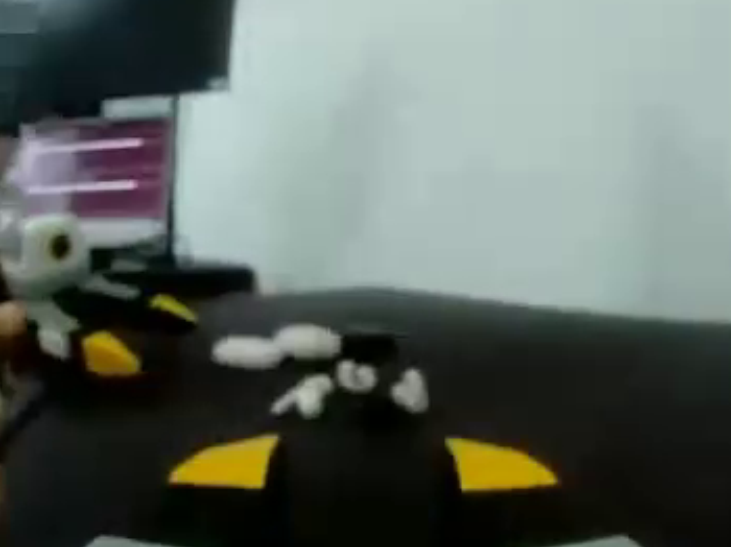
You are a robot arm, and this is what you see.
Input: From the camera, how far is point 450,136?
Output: about 32.5in
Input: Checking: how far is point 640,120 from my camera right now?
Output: about 20.6in
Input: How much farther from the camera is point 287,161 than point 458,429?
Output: about 41.1in
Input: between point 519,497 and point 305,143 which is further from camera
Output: point 305,143
